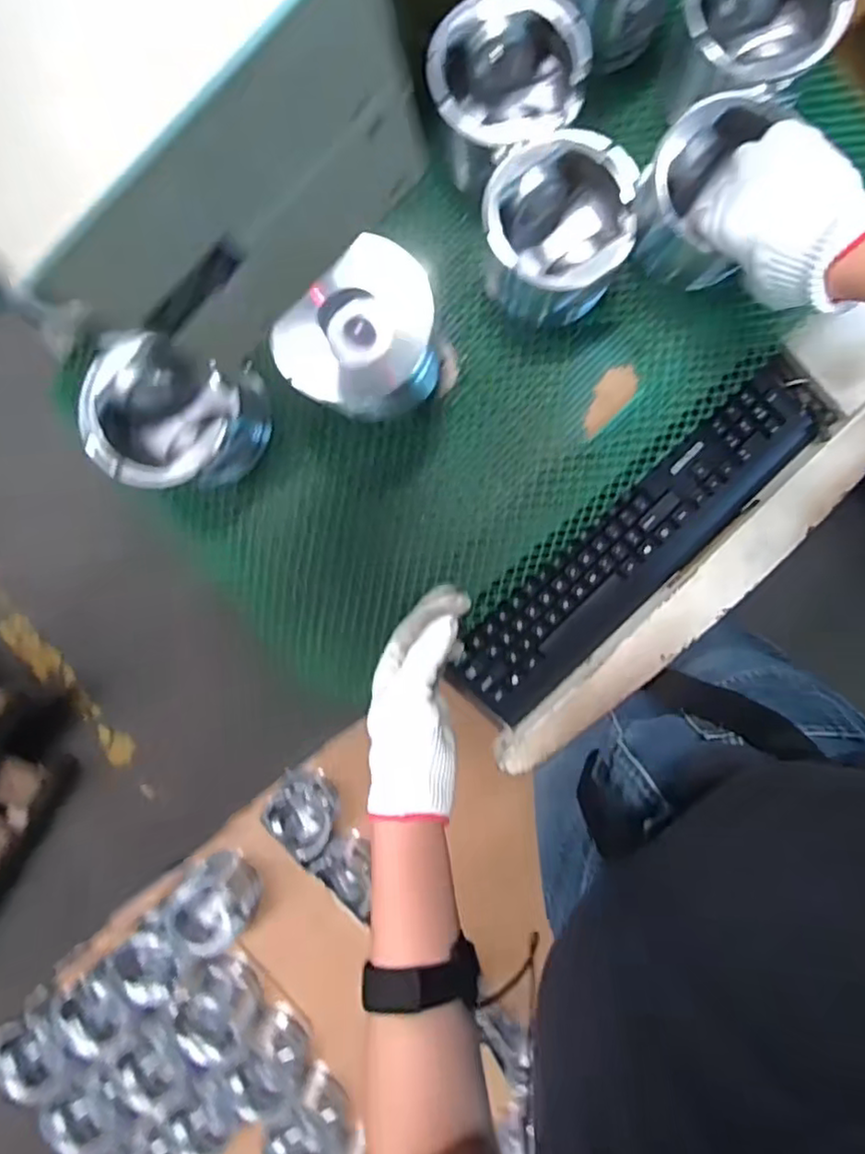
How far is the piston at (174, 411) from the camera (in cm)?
53.1
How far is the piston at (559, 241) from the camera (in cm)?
51.4
